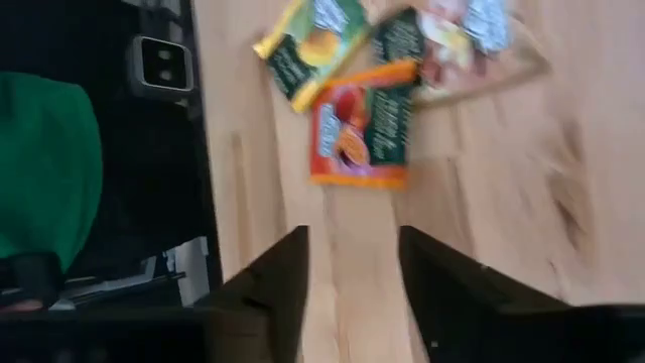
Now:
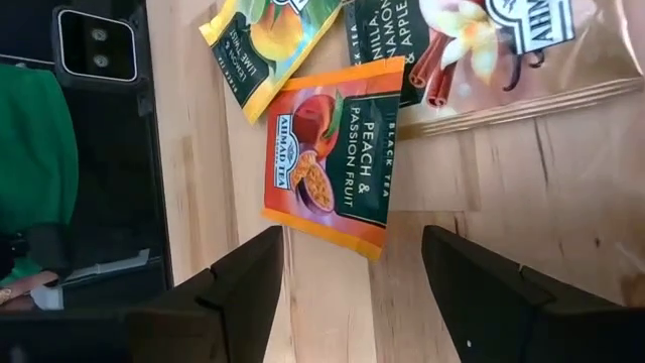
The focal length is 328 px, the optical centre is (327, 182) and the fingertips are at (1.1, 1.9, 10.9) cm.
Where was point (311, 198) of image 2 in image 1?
[350, 159]
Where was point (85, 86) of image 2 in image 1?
[153, 95]
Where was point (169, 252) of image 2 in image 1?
[218, 241]
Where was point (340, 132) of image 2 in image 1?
[371, 110]
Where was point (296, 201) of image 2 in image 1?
[338, 163]
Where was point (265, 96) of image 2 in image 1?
[311, 92]
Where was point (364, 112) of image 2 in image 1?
[388, 95]
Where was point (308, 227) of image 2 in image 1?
[347, 180]
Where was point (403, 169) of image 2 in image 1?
[417, 130]
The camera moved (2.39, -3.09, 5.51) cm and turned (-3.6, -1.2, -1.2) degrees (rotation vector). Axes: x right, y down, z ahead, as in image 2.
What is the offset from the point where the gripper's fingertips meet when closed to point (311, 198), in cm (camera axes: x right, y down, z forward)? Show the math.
In image 1: (350, 159)
Lens distortion: small
Corrected for the turn = (350, 159) rotated by (3.6, 1.2, 1.2) degrees = (358, 139)
Parallax in y = 139 - 198 = -59 px
Pixels from centre = 139 - 182 = -43 px
Depth = (focal length × move down - pixels from centre × move ahead) / parallax = (328 × (-3.09) - (-43) × 5.51) / (-59) = (-1013.52 - (-236.93)) / (-59) = -776.59 / (-59) = 13.2 cm
Right of the camera = (x - centre x) × depth / focal length = (311 - 327) × 13.2 / 328 = -0.6 cm
Down from the camera = (y - centre y) × depth / focal length = (198 - 182) × 13.2 / 328 = 0.6 cm
From the fingertips = (right, down, depth) - fingertips = (-0.6, 0.6, 13.2) - (1.1, 1.9, 10.9) = (-1.7, -1.3, 2.3) cm
Between the fingers? no
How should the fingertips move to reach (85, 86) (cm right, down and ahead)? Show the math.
In image 1: (153, 95)
Lens distortion: small
Corrected for the turn = (153, 95) rotated by (3.6, 1.2, 1.2) degrees = (161, 70)
Parallax in x = 161 - 85 = 76 px
Pixels from centre = 161 - 327 = -166 px
Depth = (focal length × move right - pixels from centre × move ahead) / parallax = (328 × 2.39 - (-166) × 5.51) / 76 = (783.92 - (-914.66)) / 76 = 1698.58 / 76 = 22.3 cm
Right of the camera ≈ -16.7 cm
Down from the camera ≈ -6.7 cm
From the fingertips = (right, down, depth) - fingertips = (-16.7, -6.7, 22.3) - (1.1, 1.9, 10.9) = (-17.8, -8.6, 11.4) cm
Between the fingers? no
